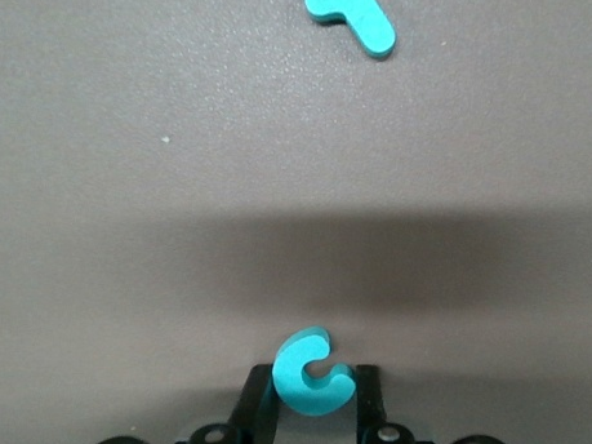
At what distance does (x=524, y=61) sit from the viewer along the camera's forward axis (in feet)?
0.450

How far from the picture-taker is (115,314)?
0.527ft

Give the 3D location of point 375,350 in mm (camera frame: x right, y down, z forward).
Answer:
(25, 40, 154)

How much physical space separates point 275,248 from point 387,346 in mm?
46

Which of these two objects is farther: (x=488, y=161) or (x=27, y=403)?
(x=27, y=403)

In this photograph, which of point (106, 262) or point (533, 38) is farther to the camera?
point (106, 262)

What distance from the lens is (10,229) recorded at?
16.0 centimetres

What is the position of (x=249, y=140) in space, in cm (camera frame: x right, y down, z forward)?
(-1.3, -2.4, 14.8)

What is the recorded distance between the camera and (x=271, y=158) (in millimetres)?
149

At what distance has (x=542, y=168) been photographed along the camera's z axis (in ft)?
0.463

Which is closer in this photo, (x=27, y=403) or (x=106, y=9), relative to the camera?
(x=106, y=9)

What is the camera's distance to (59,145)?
0.506ft

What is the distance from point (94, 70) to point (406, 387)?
13.4cm

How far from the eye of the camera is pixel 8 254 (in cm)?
16.1

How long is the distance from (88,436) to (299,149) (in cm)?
11.4

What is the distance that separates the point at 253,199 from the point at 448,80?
0.067 m

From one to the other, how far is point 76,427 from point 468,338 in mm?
127

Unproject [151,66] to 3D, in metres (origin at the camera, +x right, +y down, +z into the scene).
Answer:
(-0.042, -0.045, 0.148)

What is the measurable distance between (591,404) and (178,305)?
13.3 centimetres

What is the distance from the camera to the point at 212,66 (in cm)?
14.6

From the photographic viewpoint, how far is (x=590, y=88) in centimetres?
13.6
